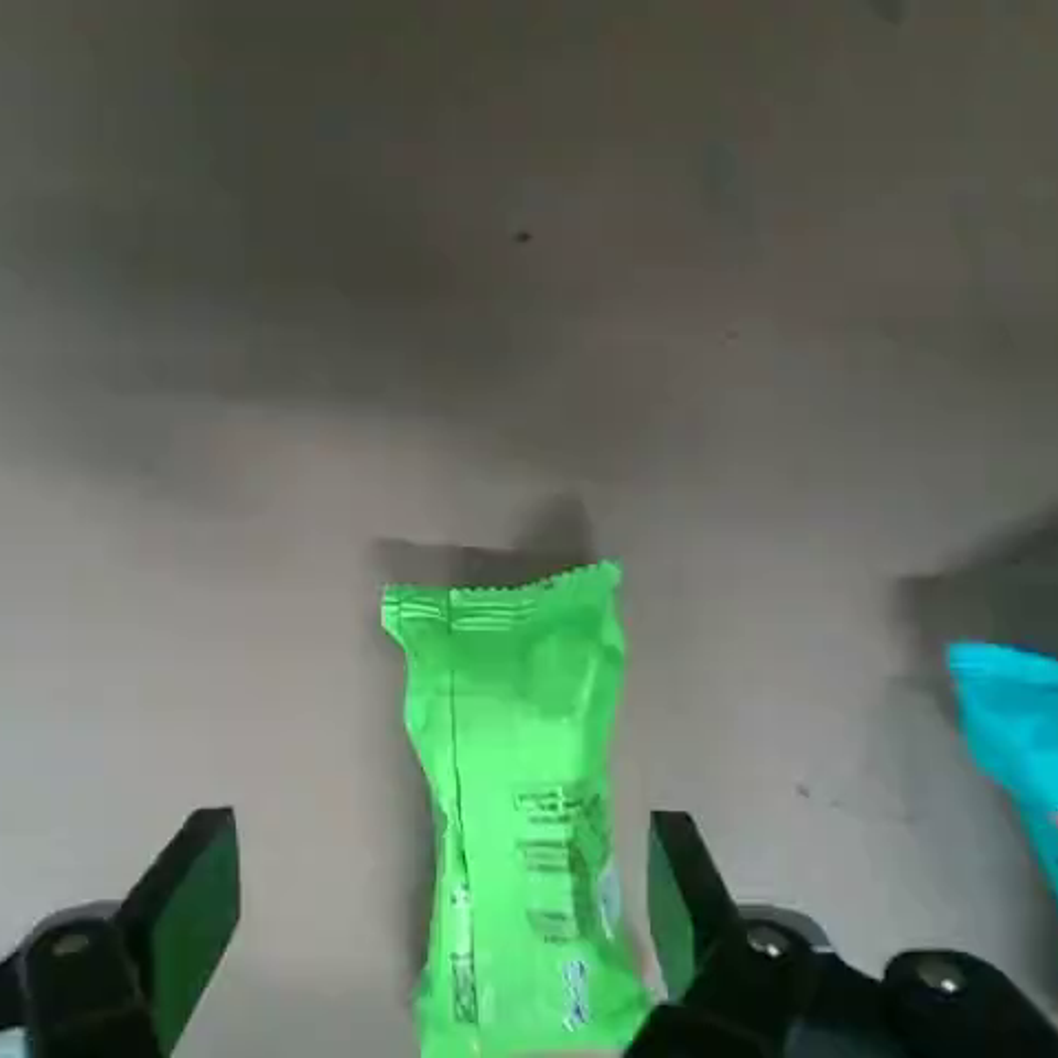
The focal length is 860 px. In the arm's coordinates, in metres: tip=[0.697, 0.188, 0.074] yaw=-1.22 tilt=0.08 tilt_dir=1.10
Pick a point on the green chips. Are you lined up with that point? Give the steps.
Green chips: at (516, 814)
Going straight down, the gripper lands at: (461, 782)
Offset right in the picture ≈ 0.012 m
Offset up in the picture ≈ -0.006 m
Picture right, in the arm's axes = (cos(yaw), sin(yaw)) = (cos(-1.22), sin(-1.22)) = (0.344, -0.939)
Picture up, in the arm's axes = (-sin(yaw), cos(yaw)) = (0.939, 0.344)
Move = offset right × picture right + offset up × picture up = 0.012 × (0.344, -0.939) + (-0.006) × (0.939, 0.344) = (-0.002, -0.013) m
Target = tip + move = (0.697, 0.188) + (-0.002, -0.013) = (0.695, 0.175) m
Length of the move = √((-0.002)² + (-0.013)²) = 0.013 m
Lined up (within 0.02 m)? 0.013 < 0.02, so yes
